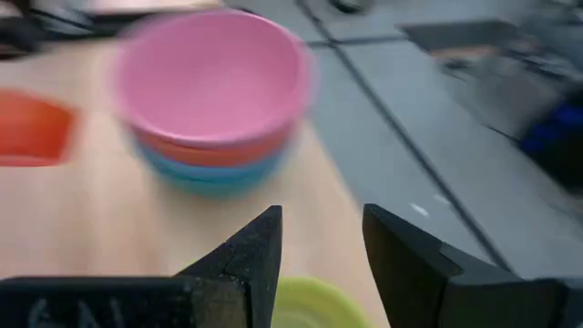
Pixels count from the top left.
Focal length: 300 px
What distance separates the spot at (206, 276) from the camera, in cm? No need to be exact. The camera is 6 cm from the spot at (206, 276).
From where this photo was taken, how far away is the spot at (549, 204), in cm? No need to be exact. Estimated at 172 cm.
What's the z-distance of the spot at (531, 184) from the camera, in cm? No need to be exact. Estimated at 179 cm.
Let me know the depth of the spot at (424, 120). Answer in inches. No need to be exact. Somewhere near 77 in.
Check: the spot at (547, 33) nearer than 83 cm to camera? no
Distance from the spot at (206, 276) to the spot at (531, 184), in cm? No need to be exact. Estimated: 228 cm.
